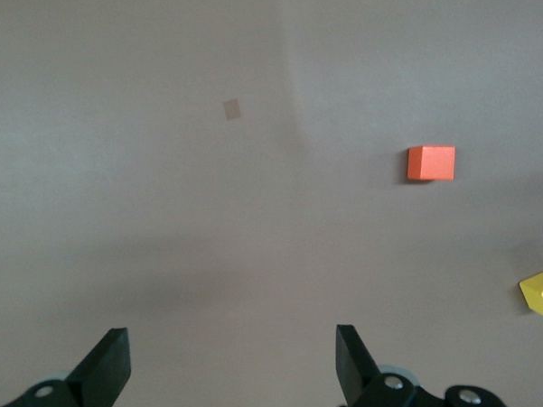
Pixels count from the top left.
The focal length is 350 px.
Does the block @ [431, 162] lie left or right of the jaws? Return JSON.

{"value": "right"}

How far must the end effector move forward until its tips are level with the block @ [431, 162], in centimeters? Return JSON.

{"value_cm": 35.3}

